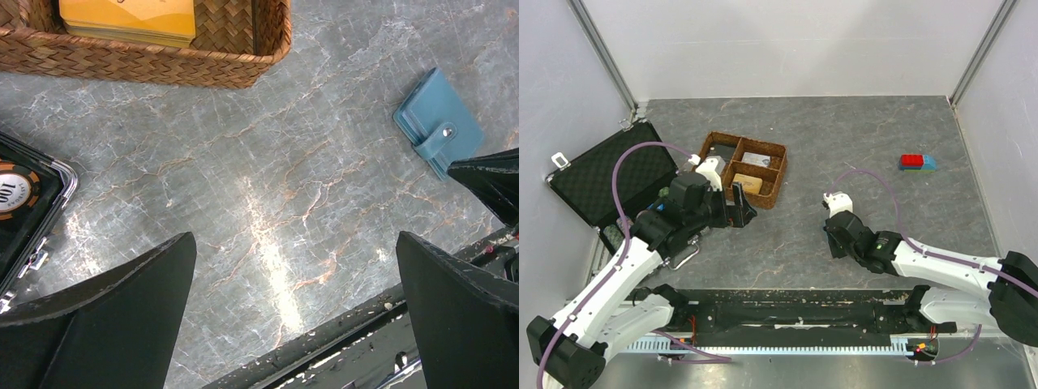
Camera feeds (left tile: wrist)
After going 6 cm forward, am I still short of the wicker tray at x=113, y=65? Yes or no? yes
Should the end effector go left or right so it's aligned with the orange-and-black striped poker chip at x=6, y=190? left
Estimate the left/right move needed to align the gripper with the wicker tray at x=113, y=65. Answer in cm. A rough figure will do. left by 12 cm
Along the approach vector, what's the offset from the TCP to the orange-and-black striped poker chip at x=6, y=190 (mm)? 62 mm
